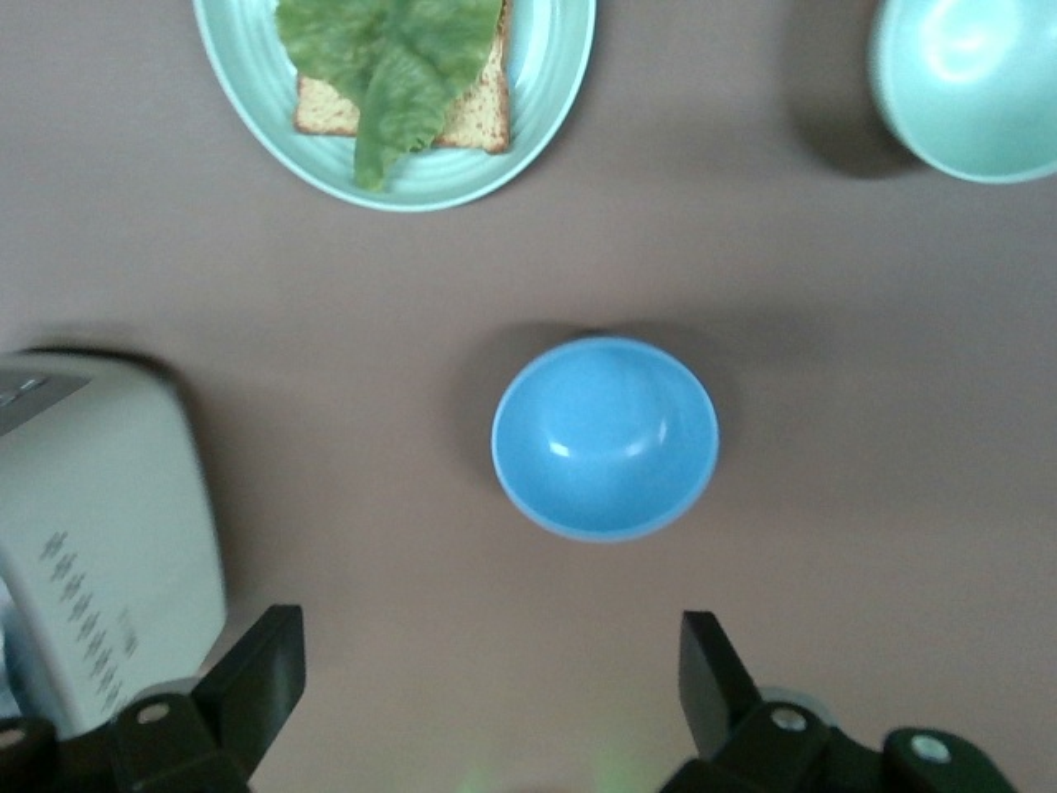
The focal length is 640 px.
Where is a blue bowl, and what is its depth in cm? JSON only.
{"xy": [603, 428], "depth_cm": 43.1}
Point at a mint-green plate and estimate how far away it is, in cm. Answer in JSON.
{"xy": [552, 33], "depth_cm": 33.1}
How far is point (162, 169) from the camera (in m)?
0.374
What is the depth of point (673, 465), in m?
0.413
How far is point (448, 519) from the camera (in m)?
0.477
